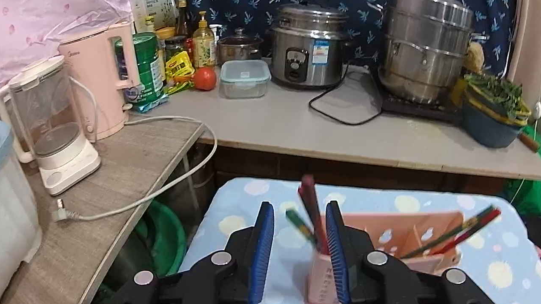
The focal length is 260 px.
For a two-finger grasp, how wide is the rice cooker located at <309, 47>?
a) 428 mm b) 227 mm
b)
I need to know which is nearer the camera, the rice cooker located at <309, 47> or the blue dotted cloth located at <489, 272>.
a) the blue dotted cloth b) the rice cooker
a)
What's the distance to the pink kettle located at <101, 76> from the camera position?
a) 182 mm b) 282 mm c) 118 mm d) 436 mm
d)
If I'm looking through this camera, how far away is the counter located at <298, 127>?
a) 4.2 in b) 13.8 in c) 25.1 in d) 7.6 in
c)
